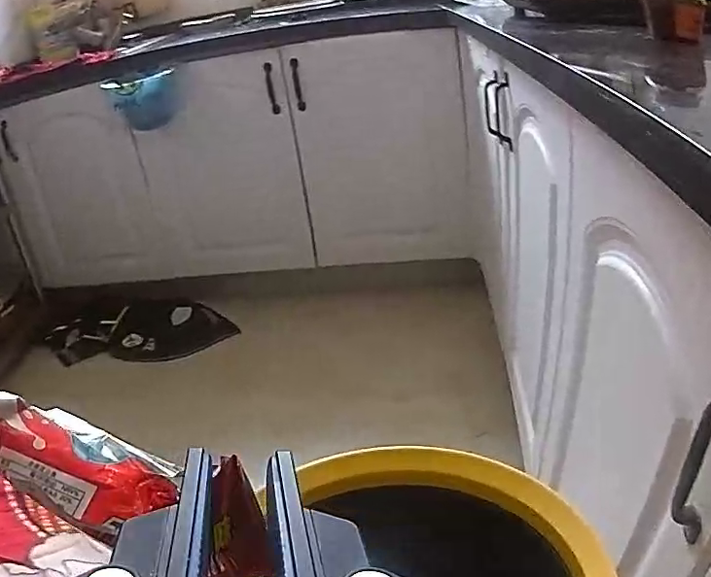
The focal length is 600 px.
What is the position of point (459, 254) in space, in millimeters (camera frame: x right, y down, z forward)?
(272, -88, 1537)

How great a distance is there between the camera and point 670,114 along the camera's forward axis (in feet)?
0.952

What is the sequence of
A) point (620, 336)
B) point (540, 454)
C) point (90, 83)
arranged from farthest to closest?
1. point (90, 83)
2. point (540, 454)
3. point (620, 336)

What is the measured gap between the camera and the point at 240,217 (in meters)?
1.524

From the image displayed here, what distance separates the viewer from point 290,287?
1.624 metres

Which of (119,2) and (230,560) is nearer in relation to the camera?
(230,560)

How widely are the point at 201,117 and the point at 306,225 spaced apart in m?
0.383

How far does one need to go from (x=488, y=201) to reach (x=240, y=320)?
29.23 inches

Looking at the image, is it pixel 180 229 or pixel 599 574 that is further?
pixel 180 229

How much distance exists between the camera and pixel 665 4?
1.925 ft

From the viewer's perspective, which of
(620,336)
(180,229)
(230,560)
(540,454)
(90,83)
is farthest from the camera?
(180,229)

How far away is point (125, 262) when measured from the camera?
1.607 metres

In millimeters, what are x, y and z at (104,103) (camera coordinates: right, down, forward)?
(-615, -480, 1362)

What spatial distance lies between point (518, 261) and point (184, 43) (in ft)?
3.001

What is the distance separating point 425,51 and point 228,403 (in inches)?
35.96

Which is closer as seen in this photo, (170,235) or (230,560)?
(230,560)

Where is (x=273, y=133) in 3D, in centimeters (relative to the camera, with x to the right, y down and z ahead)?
(-18.8, -37.5, 140.1)

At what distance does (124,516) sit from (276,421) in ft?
3.744

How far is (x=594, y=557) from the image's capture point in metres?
0.314

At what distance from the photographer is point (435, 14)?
1.240m

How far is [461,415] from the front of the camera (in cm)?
118.2

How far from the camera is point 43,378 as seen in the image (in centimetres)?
141.4

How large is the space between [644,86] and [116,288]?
159.1 cm
